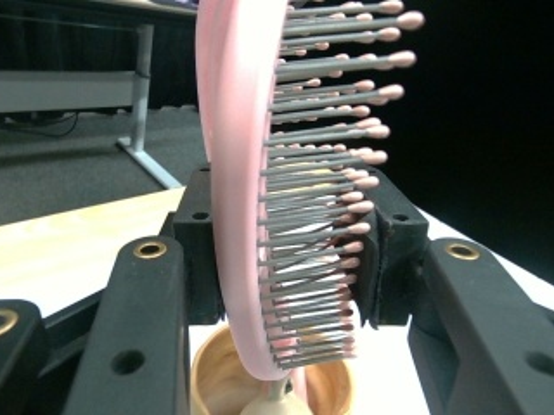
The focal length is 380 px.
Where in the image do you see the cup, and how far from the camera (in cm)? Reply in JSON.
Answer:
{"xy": [217, 376], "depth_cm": 16.8}

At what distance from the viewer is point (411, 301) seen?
0.289 ft

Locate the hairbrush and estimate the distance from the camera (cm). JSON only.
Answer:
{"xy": [239, 173], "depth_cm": 6.6}

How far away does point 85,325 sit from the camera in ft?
0.23

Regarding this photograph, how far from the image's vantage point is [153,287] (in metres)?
0.07

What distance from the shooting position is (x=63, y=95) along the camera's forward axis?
1.43 meters

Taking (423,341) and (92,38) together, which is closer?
(423,341)

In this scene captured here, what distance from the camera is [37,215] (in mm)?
1248

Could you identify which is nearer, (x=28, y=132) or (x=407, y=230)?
(x=407, y=230)

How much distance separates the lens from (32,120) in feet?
5.58

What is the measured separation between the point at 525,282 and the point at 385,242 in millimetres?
452

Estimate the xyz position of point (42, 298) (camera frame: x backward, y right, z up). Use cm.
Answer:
(-24.8, -16.1, -6.2)

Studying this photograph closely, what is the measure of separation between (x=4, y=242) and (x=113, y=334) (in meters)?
0.32

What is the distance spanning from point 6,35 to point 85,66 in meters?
0.28

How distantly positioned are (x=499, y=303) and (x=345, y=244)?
1.40 inches

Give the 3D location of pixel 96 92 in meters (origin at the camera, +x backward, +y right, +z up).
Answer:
(-1.518, -0.750, 0.477)

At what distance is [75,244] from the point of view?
313 mm

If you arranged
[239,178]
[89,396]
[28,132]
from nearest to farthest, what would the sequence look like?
[89,396], [239,178], [28,132]

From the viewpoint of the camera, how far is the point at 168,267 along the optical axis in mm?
70
